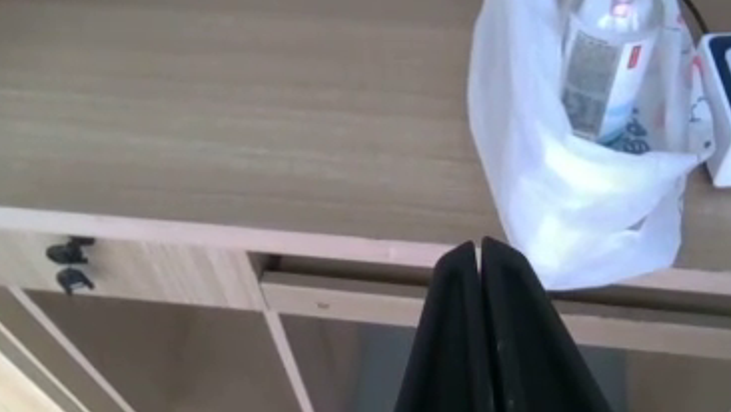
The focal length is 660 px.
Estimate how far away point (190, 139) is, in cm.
52.3
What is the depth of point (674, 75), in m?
0.443
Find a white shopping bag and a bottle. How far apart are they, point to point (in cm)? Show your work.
White shopping bag: at (588, 199), depth ≈ 38.7 cm
Bottle: at (616, 19), depth ≈ 38.6 cm
Offset across the image ≈ 10.8 cm
Depth offset = 38.7 − 38.6 = 0.1 cm
Distance = √(offset across the image² + depth offset²) = √(10.8² + 0.1²) = 10.8 cm
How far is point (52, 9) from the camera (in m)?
0.627
